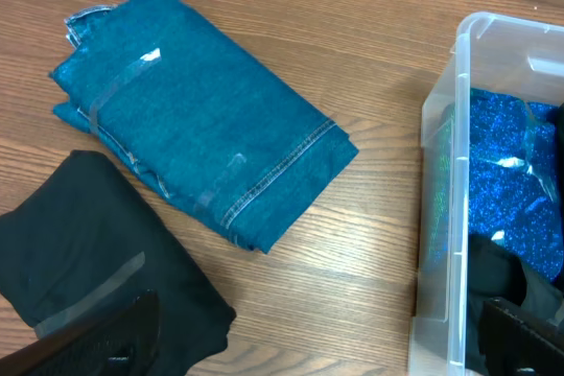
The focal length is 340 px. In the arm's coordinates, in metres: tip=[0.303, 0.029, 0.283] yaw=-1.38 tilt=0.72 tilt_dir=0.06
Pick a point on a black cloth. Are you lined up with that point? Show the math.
Black cloth: pixel (85, 226)
Going straight down, the gripper lands at: (290, 284)
Error right in the image ≈ -0.200 m
Error up in the image ≈ 0.053 m
Image right, in the arm's axes = (cos(yaw), sin(yaw)) = (cos(-1.38), sin(-1.38)) = (0.190, -0.982)
Image up, in the arm's axes = (-sin(yaw), cos(yaw)) = (0.982, 0.190)
Move = error right × image right + error up × image up = -0.200 × (0.190, -0.982) + 0.053 × (0.982, 0.190) = (0.014, 0.206) m
Goal = tip + move = (0.303, 0.029) + (0.014, 0.206) = (0.317, 0.235) m
Distance to move = √(0.014² + 0.206²) = 0.206 m
Lined up (within 0.02 m)? 0.206 ≥ 0.02, so no
